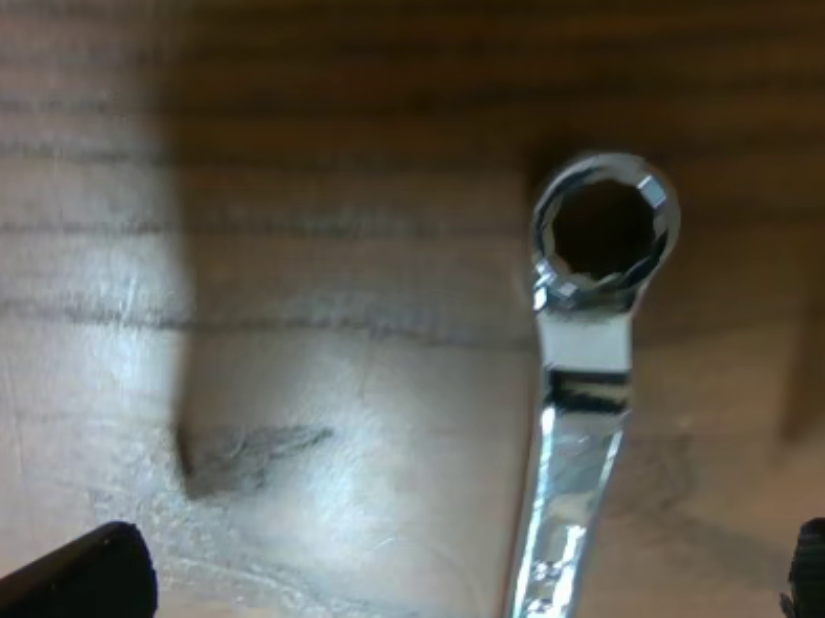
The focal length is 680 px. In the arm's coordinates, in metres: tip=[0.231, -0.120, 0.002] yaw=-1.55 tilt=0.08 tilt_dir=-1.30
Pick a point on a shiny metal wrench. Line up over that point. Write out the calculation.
Shiny metal wrench: pixel (606, 212)
Spot straight below the gripper: (449, 500)
Offset right in the image: about 0.021 m
Offset up in the image: about 0.049 m
Image right, in the arm's axes = (cos(yaw), sin(yaw)) = (cos(-1.55), sin(-1.55)) = (0.021, -1.000)
Image up, in the arm's axes = (-sin(yaw), cos(yaw)) = (1.000, 0.021)
Move = offset right * image right + offset up * image up = 0.021 * (0.021, -1.000) + 0.049 * (1.000, 0.021) = (0.049, -0.020) m
New position = tip + move = (0.231, -0.120) + (0.049, -0.020) = (0.280, -0.140) m
Length of the move = sqrt(0.049^2 + (-0.020)^2) = 0.053 m
Lined up to begin with (within 0.02 m)? 0.053 >= 0.02, so no
